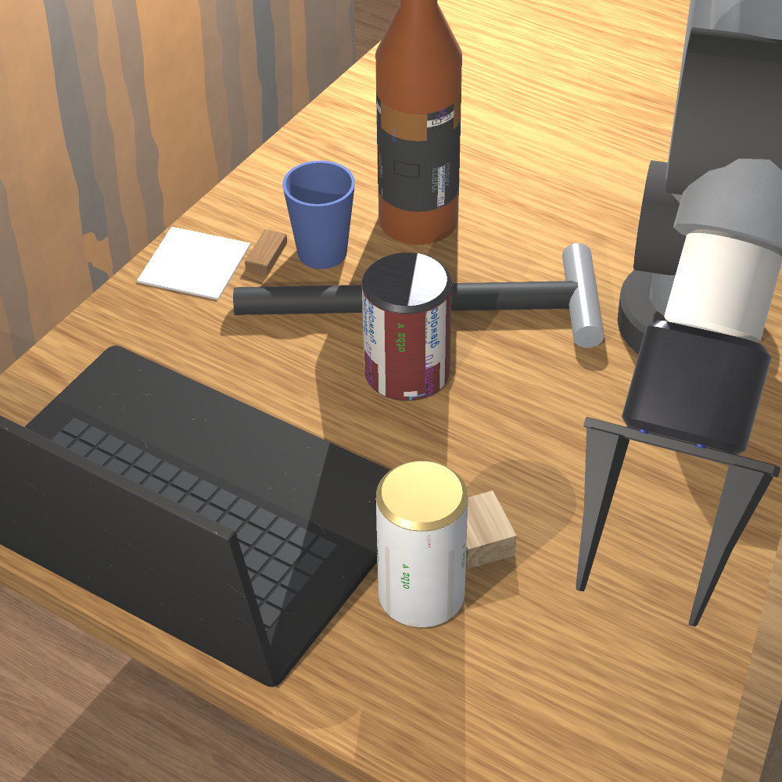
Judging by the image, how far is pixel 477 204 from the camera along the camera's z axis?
1618mm

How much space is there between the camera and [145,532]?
3.712 feet

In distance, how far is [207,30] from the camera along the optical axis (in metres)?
2.07

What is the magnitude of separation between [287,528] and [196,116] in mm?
940

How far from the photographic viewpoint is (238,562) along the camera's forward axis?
108.8cm

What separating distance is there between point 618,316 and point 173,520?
545mm

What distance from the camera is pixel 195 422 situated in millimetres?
1402

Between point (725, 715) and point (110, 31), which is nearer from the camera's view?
point (725, 715)

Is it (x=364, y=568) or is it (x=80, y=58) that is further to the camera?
(x=80, y=58)

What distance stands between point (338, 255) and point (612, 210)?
0.27m

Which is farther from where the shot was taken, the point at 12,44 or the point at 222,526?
the point at 12,44

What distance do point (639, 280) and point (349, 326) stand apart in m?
0.26

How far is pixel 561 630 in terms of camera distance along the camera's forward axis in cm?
126.4

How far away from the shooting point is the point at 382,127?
4.930ft

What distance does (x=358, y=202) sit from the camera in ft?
5.32

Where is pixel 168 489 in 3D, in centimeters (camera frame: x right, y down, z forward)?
(-17.9, 7.9, 135.0)

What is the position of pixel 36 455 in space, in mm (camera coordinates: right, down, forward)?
(-240, 44, 1137)
